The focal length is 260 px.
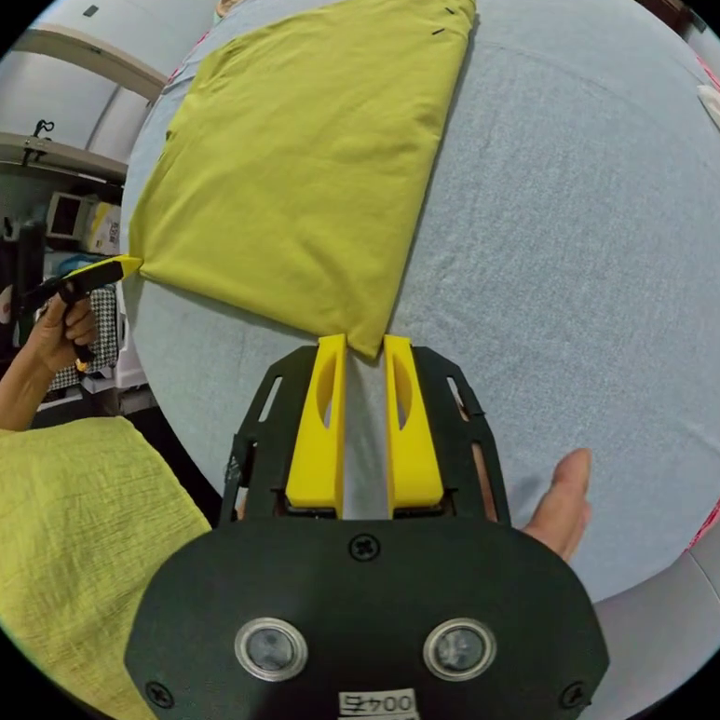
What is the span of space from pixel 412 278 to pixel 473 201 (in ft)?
0.33

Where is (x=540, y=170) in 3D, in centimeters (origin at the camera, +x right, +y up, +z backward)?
(18.1, 18.8, -18.0)

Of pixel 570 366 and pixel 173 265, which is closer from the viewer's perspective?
pixel 570 366

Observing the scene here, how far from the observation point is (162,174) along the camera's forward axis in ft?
0.86

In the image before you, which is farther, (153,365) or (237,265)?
(153,365)

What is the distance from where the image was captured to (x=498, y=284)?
0.705 ft

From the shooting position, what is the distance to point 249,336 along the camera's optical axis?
0.985 ft

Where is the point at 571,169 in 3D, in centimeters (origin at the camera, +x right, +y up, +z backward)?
(21.9, 19.5, -16.8)

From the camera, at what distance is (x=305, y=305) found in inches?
9.95

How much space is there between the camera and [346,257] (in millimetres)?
236

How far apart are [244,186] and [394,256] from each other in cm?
19.9

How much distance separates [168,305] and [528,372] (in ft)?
1.60

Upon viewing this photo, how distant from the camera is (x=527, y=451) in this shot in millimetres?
230

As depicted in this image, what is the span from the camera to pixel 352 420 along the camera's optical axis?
0.910 feet

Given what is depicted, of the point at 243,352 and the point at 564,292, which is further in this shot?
the point at 243,352

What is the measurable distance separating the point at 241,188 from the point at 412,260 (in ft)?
0.71

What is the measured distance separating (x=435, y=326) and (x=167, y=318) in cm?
39.3

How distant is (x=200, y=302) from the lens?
0.32 metres

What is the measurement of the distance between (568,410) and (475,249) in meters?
0.19

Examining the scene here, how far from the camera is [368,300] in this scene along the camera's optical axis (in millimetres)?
238

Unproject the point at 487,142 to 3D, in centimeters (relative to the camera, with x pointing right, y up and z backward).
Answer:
(13.0, 22.0, -19.0)
